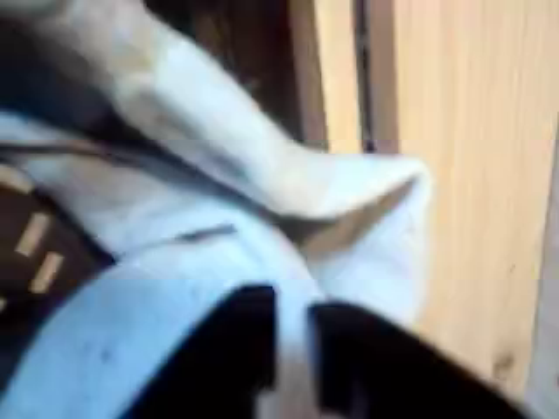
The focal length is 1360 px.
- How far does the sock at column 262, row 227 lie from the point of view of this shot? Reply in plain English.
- The camera is 0.148m from the sock at column 262, row 227.
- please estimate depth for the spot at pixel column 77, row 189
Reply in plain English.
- It's roughly 0.145m from the lens.
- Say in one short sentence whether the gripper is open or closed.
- The gripper is slightly open, with a narrow gap between its fingers.
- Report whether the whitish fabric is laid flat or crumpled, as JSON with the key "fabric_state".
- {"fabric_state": "crumpled"}
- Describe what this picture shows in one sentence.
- A blurry close-up shows a crumpled whitish cloth lying partly over light wooden boards, with the dark fingers of a gripper at the bottom edge.
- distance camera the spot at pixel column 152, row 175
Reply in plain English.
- Depth: 0.146m.
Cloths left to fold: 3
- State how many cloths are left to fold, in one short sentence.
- There are 3 cloths left to fold.
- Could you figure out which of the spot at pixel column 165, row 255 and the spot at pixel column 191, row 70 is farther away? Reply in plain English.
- The spot at pixel column 165, row 255 is more distant.
